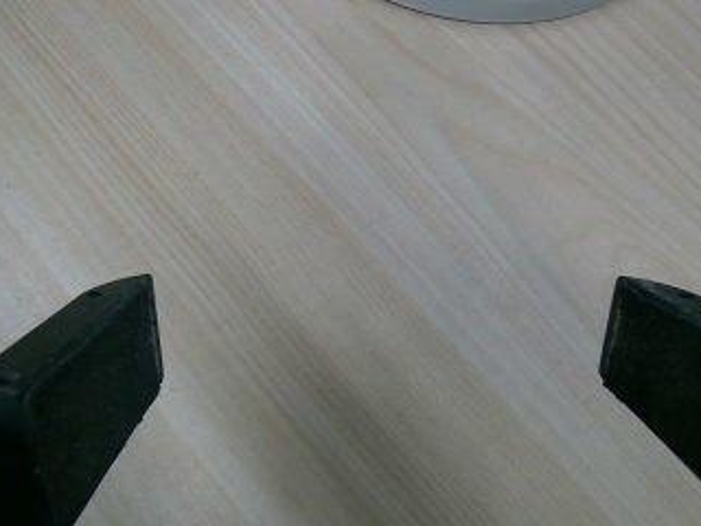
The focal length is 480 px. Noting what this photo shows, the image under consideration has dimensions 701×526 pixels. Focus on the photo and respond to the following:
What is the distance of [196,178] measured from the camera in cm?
15.7

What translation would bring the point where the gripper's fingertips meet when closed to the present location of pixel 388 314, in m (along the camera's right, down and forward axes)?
(0.006, 0.010, 0.042)

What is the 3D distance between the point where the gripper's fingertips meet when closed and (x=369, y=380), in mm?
47

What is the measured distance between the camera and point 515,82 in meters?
0.179

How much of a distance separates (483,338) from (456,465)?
40mm

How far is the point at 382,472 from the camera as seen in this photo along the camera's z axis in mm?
143

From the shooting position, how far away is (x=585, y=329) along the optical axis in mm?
160

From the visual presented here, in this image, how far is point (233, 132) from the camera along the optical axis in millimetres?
163

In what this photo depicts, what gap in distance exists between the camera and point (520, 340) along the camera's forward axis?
15.7cm

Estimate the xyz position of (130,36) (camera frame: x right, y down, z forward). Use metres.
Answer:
(-0.079, -0.081, 0.167)

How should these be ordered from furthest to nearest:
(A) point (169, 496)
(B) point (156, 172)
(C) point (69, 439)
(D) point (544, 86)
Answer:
1. (D) point (544, 86)
2. (B) point (156, 172)
3. (A) point (169, 496)
4. (C) point (69, 439)

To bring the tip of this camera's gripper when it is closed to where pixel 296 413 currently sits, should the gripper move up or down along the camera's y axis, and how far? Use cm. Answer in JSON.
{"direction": "down", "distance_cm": 3.9}

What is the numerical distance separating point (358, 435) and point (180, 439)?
0.173ft

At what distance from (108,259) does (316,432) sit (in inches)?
3.33

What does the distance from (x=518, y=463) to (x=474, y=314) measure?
0.156 ft

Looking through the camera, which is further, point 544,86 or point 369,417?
point 544,86

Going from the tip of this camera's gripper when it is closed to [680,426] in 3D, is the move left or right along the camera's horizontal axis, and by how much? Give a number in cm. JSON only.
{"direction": "right", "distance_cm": 4.9}

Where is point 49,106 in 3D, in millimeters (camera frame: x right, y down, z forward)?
(-102, -53, 158)

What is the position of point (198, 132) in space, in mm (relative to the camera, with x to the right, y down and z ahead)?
(-52, -45, 161)

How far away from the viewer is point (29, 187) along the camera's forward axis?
151mm

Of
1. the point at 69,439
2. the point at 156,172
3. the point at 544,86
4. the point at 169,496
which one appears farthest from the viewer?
the point at 544,86

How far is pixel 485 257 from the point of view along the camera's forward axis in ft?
0.532

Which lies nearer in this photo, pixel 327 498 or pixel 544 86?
pixel 327 498

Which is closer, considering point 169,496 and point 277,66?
point 169,496

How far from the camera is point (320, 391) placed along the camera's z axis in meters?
0.146

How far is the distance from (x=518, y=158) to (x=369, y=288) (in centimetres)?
7.3

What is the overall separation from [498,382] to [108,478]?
12.0 cm
